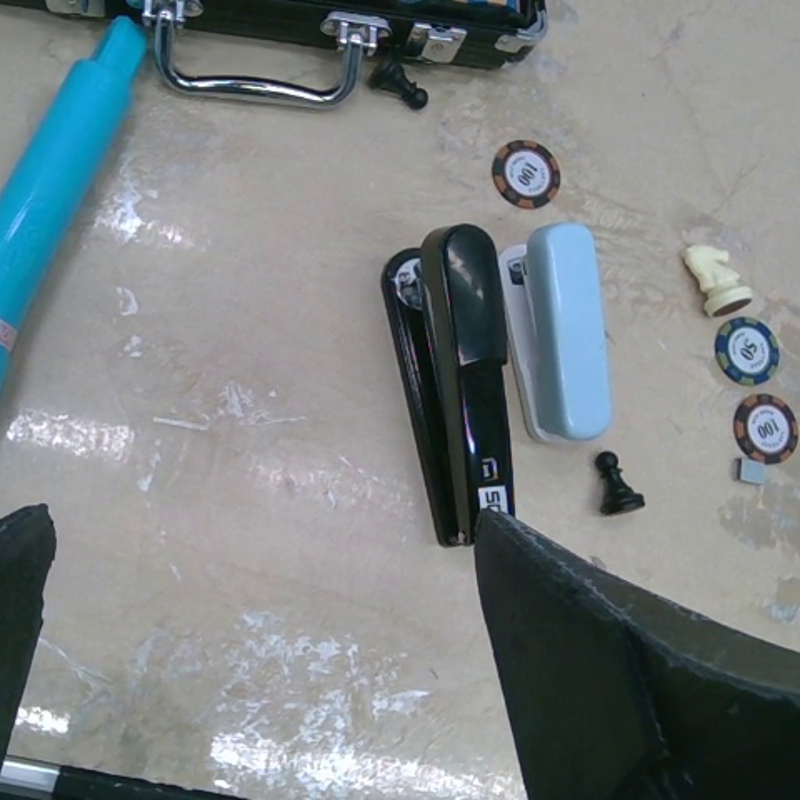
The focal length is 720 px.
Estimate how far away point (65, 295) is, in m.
0.344
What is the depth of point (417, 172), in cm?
38.7
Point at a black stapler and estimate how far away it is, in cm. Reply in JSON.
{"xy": [440, 284], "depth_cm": 31.1}
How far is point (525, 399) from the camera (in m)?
0.368
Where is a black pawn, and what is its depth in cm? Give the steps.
Pixel: (622, 500)
Edges: (617, 459), (623, 512)
Apparent span = √((623 - 617)² + (512 - 459)²) = 53 px
True span ≈ 2.8 cm
Depth = focal length · true span / apparent span = 720 · 2.8 / 53 = 38.0 cm
